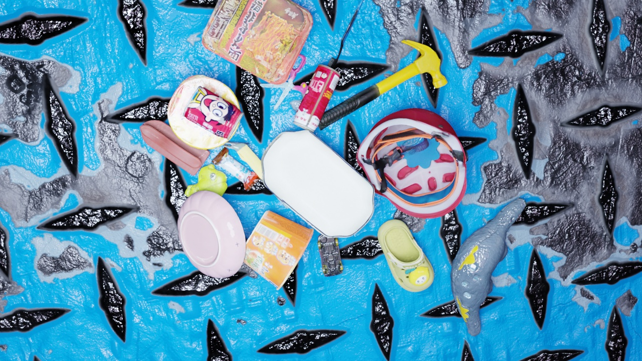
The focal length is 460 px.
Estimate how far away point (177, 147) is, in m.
0.93
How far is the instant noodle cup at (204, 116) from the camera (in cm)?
93.5
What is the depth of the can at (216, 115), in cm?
85.0
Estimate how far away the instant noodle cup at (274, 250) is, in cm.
98.9
